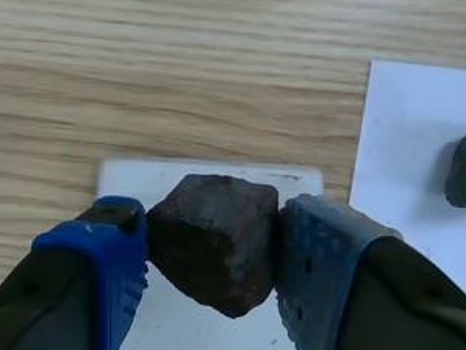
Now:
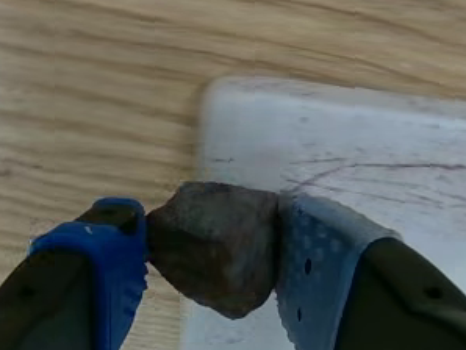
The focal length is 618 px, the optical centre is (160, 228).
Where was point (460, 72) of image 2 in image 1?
[259, 146]
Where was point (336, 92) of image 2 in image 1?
[184, 161]
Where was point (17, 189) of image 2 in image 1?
out of view
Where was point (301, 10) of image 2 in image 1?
[157, 113]
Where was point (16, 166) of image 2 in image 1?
out of view
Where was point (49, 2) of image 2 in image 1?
out of view
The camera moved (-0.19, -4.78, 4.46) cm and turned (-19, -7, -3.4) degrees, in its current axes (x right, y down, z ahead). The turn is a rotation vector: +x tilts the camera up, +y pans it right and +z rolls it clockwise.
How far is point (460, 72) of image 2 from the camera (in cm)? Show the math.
Match in image 1: (259, 146)
Lens distortion: small
With the camera's turn undone = (259, 146) rotated by (19, 7, 3.4) degrees = (367, -78)
Disparity in y = -78 - 72 = -150 px
Pixels from centre = -78 - 228 = -306 px
Depth = (focal length * move down - pixels from centre * move ahead) / disparity = (618 * (-4.78) - (-306) * 4.46) / (-150) = (-2954.04 - (-1364.76)) / (-150) = -1589.28 / (-150) = 10.6 cm
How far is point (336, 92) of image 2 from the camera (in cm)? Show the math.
Match in image 1: (184, 161)
Lens distortion: small
With the camera's turn undone = (184, 161) rotated by (19, 7, 3.4) degrees = (278, -61)
Disparity in y = -61 - 92 = -153 px
Pixels from centre = -61 - 228 = -289 px
Depth = (focal length * move down - pixels from centre * move ahead) / disparity = (618 * (-4.78) - (-289) * 4.46) / (-153) = (-2954.04 - (-1288.94)) / (-153) = -1665.1 / (-153) = 10.9 cm
